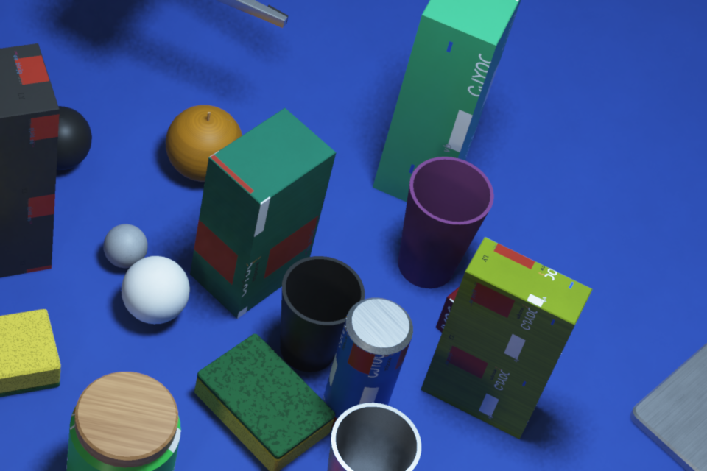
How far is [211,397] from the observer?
139.3cm

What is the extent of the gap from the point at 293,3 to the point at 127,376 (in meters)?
0.534

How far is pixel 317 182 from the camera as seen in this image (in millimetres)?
1396

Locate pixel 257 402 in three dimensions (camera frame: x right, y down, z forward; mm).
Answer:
(-78, 135, 1385)

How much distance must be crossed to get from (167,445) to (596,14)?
0.731 m

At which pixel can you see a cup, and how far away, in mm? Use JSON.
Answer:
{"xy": [319, 301], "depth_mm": 1448}

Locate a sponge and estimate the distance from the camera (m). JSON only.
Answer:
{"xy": [264, 402], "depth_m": 1.386}

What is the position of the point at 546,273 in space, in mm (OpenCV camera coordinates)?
(149, 29, 1328)

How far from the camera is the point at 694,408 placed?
58.13 inches

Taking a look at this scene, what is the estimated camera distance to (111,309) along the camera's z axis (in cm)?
145.1

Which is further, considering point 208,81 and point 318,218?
point 208,81

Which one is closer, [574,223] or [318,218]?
[318,218]

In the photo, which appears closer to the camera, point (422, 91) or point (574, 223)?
point (422, 91)

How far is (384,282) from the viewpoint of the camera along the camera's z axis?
151.6 centimetres

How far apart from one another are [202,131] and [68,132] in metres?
0.116

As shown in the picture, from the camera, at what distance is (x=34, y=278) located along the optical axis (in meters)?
1.457

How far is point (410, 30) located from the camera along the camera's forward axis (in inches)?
67.23

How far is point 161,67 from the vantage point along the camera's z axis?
1623mm

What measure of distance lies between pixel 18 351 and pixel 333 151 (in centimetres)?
29.9
